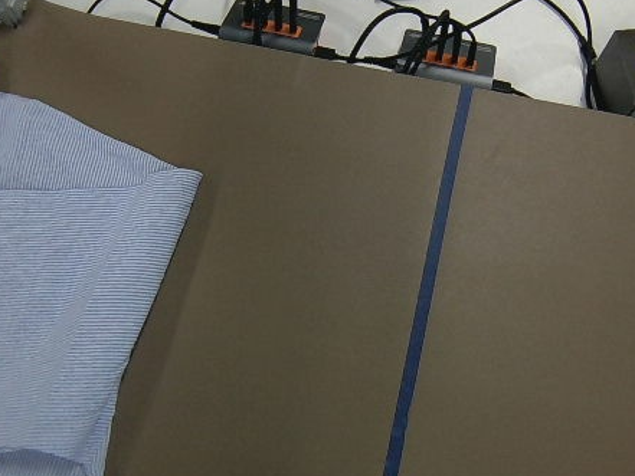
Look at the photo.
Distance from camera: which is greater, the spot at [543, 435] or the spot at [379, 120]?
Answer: The spot at [379, 120].
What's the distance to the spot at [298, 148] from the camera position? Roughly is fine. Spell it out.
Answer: Twenty-one inches.
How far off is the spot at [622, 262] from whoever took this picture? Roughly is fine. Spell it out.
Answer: Nineteen inches.
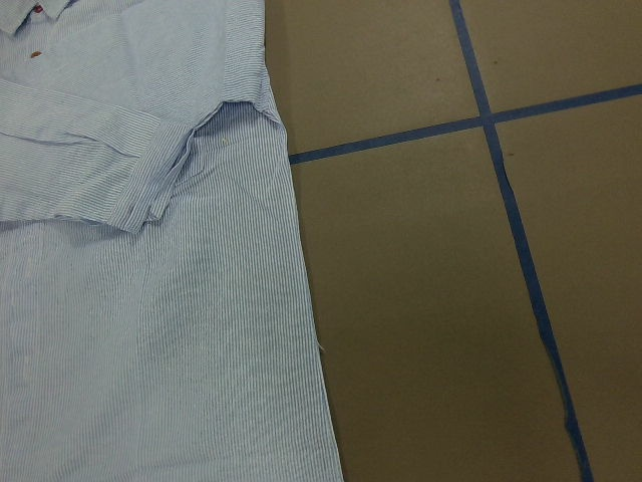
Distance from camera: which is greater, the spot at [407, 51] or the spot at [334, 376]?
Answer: The spot at [407, 51].
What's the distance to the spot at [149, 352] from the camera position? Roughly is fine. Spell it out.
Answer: Sixteen inches.
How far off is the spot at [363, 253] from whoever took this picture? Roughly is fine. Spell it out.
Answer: Sixteen inches.
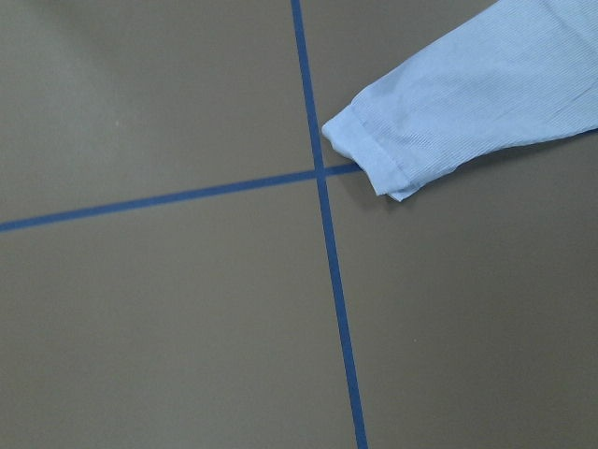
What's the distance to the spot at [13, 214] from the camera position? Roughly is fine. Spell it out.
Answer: Nineteen inches.
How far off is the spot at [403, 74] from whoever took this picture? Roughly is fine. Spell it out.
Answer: Eighteen inches.
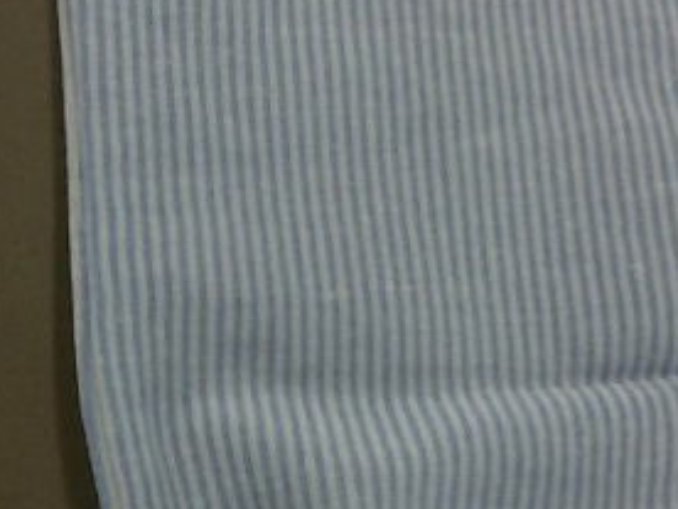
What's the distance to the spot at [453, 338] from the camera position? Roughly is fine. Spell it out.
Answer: Seven inches.
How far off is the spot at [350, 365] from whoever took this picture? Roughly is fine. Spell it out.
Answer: Seven inches.
